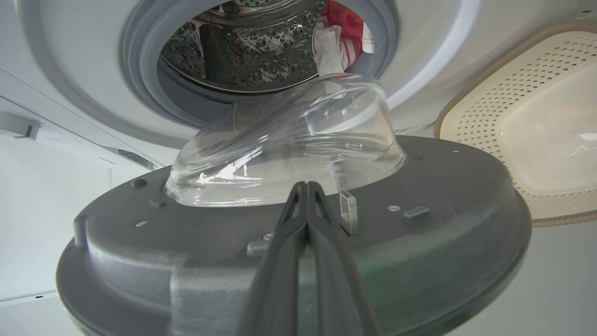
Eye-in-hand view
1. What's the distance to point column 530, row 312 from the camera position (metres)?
0.383 meters, roughly.
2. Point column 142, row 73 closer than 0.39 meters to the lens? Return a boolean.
true
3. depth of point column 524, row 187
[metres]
Depth: 0.401 meters.
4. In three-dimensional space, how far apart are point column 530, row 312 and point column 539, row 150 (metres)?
Approximately 0.287 meters.
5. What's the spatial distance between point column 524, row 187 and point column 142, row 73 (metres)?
About 0.591 meters apart.
